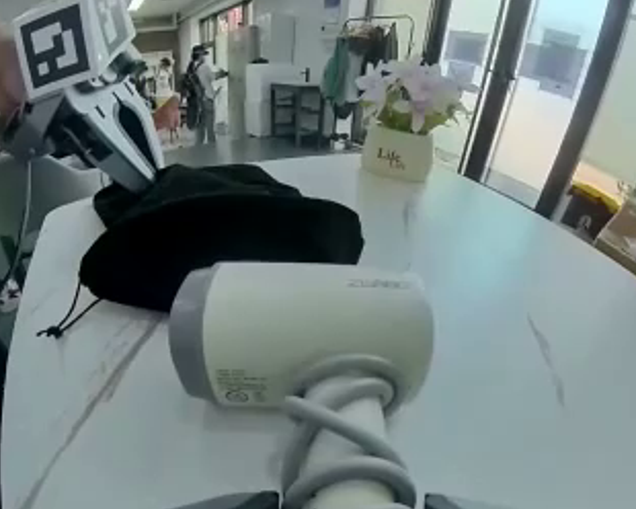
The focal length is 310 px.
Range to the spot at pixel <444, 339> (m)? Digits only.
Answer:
0.208
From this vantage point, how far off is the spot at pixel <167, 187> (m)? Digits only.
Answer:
0.295
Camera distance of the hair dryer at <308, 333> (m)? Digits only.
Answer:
0.113
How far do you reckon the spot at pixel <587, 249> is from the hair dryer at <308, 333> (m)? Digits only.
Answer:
0.504
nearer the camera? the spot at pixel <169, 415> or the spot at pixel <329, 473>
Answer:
spot at pixel <329, 473>
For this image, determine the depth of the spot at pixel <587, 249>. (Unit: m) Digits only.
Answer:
0.390
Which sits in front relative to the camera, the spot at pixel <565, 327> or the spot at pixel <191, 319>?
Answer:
spot at pixel <191, 319>
